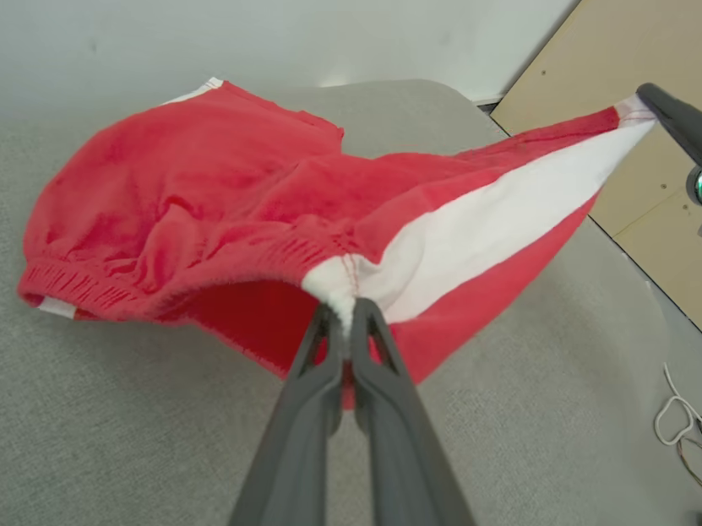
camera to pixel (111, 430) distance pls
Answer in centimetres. Maybe 19.3 centimetres.
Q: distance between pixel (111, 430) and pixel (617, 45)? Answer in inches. 60.7 inches
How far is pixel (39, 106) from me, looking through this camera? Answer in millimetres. Around 489 millimetres.
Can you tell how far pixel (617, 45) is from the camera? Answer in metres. About 1.223 metres from the camera.
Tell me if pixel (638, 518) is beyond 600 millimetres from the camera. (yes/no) Yes
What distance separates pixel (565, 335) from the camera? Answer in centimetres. Close to 41.1 centimetres.
